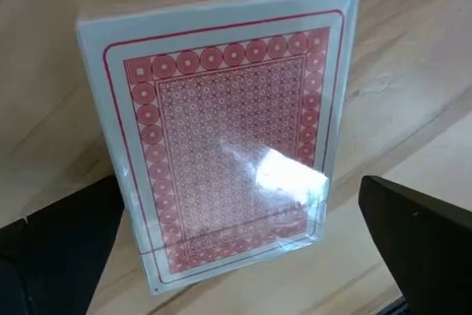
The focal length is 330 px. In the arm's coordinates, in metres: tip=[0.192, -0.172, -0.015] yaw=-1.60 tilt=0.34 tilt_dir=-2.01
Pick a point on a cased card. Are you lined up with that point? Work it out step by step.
Cased card: at (222, 132)
Going straight down, the gripper lands at: (244, 192)
Offset right in the image ~ -0.009 m
Offset up in the image ~ 0.024 m
Image right, in the arm's axes = (cos(yaw), sin(yaw)) = (cos(-1.60), sin(-1.60)) = (-0.029, -1.000)
Image up, in the arm's axes = (-sin(yaw), cos(yaw)) = (1.000, -0.029)
Move = offset right * image right + offset up * image up = -0.009 * (-0.029, -1.000) + 0.024 * (1.000, -0.029) = (0.024, 0.008) m
Goal = tip + move = (0.192, -0.172) + (0.024, 0.008) = (0.216, -0.164) m
Distance to move = sqrt(0.024**2 + 0.008**2) = 0.025 m
Lined up (within 0.02 m)? 0.025 >= 0.02, so no
